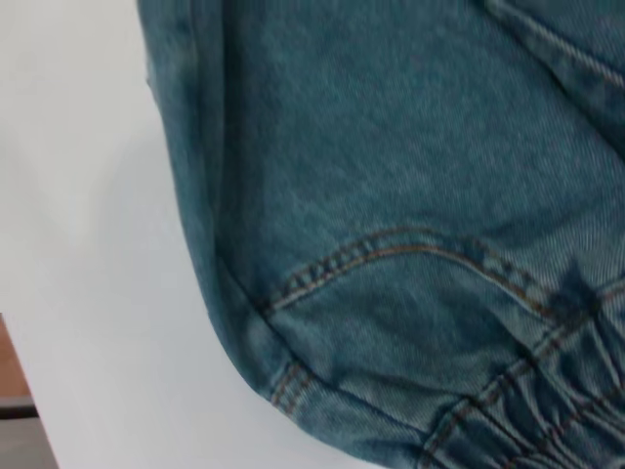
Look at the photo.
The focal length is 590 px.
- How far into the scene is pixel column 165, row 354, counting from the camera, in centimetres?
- Roughly 26.4 centimetres
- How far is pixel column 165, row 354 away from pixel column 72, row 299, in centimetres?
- Roughly 6.0 centimetres
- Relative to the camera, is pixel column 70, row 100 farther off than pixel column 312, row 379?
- Yes
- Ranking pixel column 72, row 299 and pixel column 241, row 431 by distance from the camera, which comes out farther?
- Pixel column 72, row 299
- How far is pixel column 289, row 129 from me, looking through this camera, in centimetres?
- Roughly 25.8 centimetres
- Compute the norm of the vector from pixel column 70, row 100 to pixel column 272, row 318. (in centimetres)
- Roughly 16.3 centimetres
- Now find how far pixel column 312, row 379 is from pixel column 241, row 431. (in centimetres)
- Roughly 3.8 centimetres
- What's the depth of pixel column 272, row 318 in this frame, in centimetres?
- Roughly 25.0 centimetres
